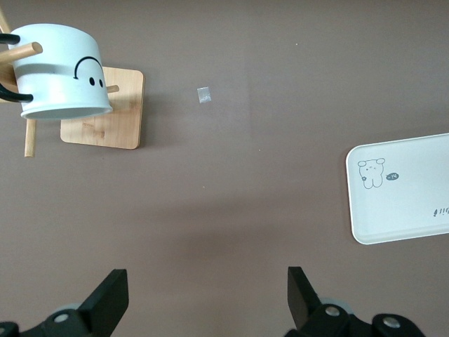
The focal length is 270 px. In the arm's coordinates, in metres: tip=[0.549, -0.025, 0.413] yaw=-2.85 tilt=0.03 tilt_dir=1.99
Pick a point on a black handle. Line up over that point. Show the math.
Black handle: pixel (21, 97)
Spot straight below the gripper: (221, 177)
Offset right in the picture ≈ -0.185 m
Offset up in the picture ≈ 0.125 m
Picture right, in the arm's axes = (cos(yaw), sin(yaw)) = (cos(-2.85), sin(-2.85)) = (-0.958, -0.287)
Picture up, in the arm's axes = (-sin(yaw), cos(yaw)) = (0.287, -0.958)
Move = offset right × picture right + offset up × picture up = -0.185 × (-0.958, -0.287) + 0.125 × (0.287, -0.958) = (0.213, -0.067) m
Target = tip + move = (0.549, -0.025) + (0.213, -0.067) = (0.762, -0.092) m
Length of the move = √(0.213² + (-0.067)²) = 0.223 m
Lined up already (within 0.02 m)? 0.223 ≥ 0.02, so no
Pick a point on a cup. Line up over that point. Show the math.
Cup: pixel (61, 84)
Spot straight below the gripper: (221, 177)
Offset right in the picture ≈ -0.155 m
Offset up in the picture ≈ 0.141 m
Picture right, in the arm's axes = (cos(yaw), sin(yaw)) = (cos(-2.85), sin(-2.85)) = (-0.958, -0.287)
Picture up, in the arm's axes = (-sin(yaw), cos(yaw)) = (0.287, -0.958)
Move = offset right × picture right + offset up × picture up = -0.155 × (-0.958, -0.287) + 0.141 × (0.287, -0.958) = (0.189, -0.091) m
Target = tip + move = (0.549, -0.025) + (0.189, -0.091) = (0.738, -0.116) m
Length of the move = √(0.189² + (-0.091)²) = 0.210 m
Lined up already (within 0.02 m)? 0.210 ≥ 0.02, so no
